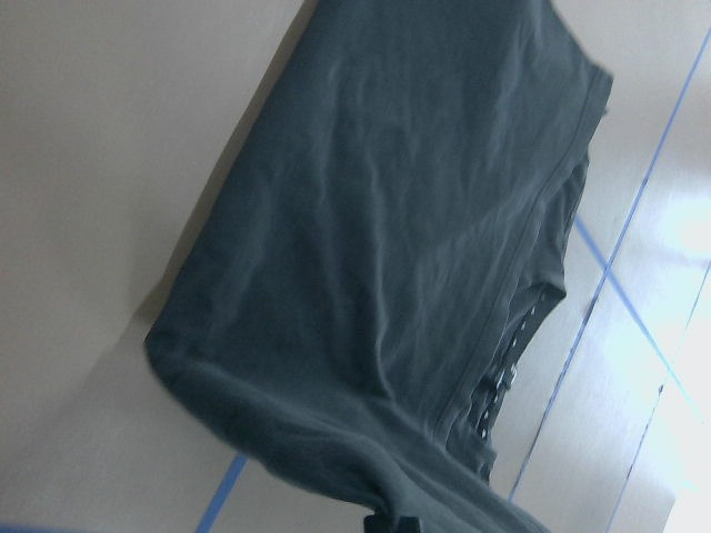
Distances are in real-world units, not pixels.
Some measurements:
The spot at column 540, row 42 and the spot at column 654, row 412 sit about 737 mm from each other.
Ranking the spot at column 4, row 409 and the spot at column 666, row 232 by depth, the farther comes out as the spot at column 666, row 232.
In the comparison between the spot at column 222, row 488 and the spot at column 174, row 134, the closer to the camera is the spot at column 174, row 134.
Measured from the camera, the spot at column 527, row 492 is 628 mm away.
